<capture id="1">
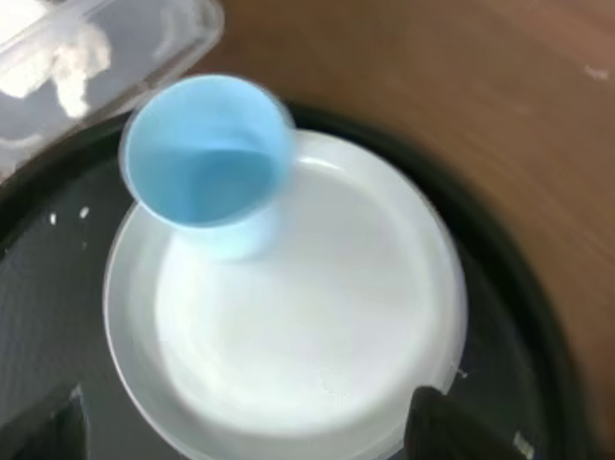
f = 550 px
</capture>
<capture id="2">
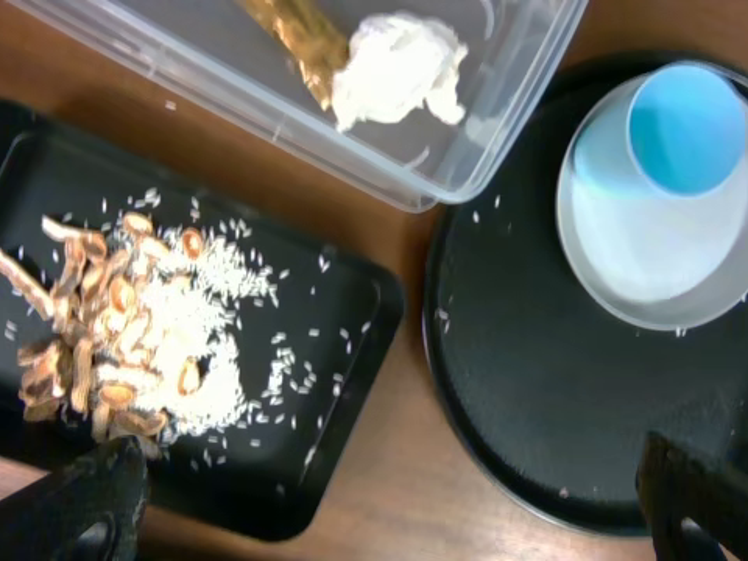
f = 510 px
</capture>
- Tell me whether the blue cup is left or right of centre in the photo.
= right
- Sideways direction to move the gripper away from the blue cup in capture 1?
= right
